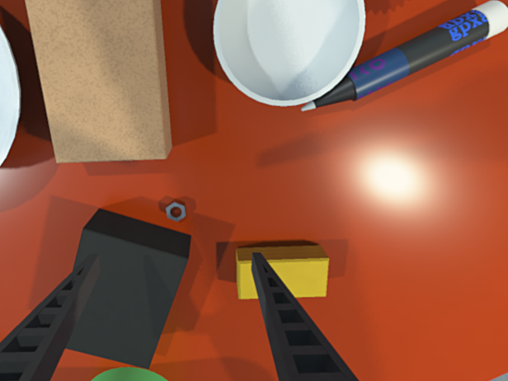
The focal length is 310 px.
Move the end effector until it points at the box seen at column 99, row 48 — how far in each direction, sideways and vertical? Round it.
left: 4 cm / up: 10 cm
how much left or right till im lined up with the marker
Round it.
right: 13 cm
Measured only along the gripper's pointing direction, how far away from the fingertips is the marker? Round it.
6 cm
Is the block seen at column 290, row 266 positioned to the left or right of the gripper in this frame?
right
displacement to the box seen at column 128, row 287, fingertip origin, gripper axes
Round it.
left: 4 cm / down: 5 cm / forward: 5 cm
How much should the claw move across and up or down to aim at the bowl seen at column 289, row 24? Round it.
right: 6 cm / up: 11 cm
